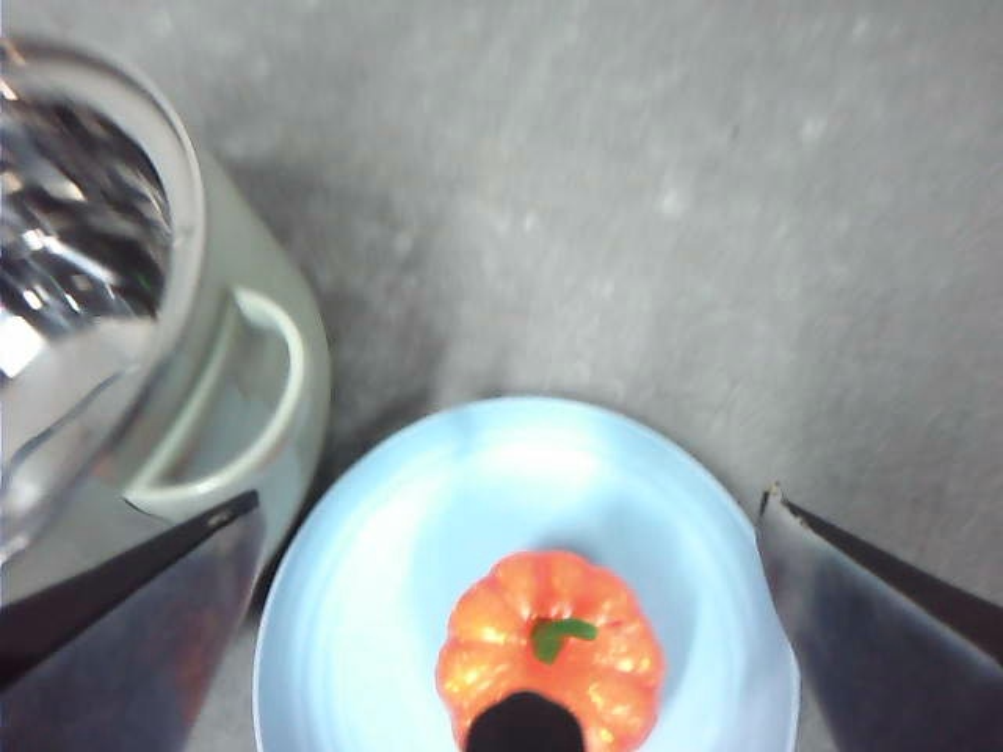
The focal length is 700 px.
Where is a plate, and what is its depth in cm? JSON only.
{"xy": [481, 481], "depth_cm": 30.9}
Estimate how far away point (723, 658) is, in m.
0.271
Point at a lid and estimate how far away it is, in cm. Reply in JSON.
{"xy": [99, 171], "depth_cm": 28.5}
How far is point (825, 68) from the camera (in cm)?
39.5
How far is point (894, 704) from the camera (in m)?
0.093
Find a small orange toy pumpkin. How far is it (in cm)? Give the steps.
Location: (552, 625)
Edge pixels: (444, 646), (662, 654)
Size in the image = √((662 − 444)² + (654 − 646)²) = 218 px
Actual size ≈ 7.1 cm
Depth = focal length × actual size / size in the image = 700 × 7.1 / 218 = 22.8 cm
